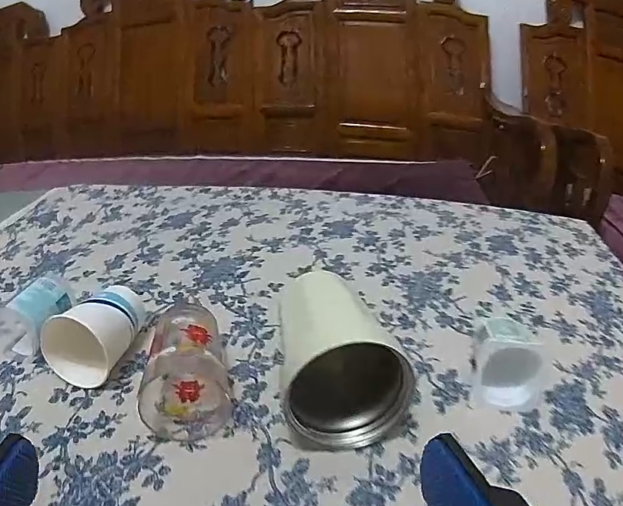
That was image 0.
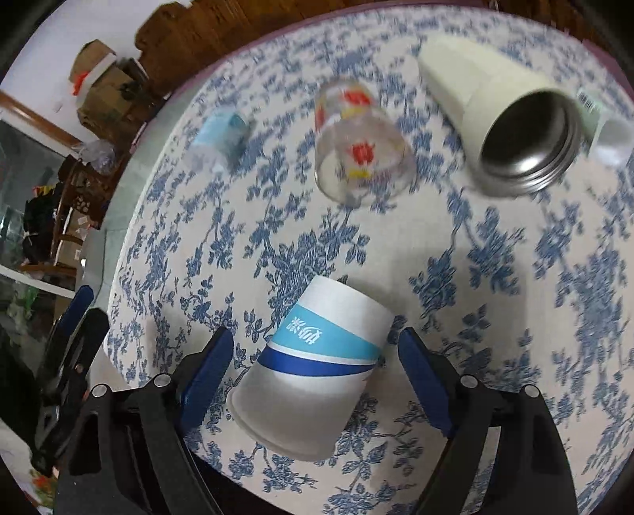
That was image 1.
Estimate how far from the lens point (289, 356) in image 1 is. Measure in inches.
4.2
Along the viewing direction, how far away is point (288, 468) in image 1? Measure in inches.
5.5
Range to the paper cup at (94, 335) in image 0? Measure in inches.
13.3
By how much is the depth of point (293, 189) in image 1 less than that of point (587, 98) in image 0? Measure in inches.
40.0
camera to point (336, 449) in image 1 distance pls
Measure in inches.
5.2
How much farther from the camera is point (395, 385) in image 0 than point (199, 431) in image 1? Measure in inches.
5.6
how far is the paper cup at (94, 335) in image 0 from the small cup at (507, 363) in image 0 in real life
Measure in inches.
12.7
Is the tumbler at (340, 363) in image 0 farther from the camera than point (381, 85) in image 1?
yes
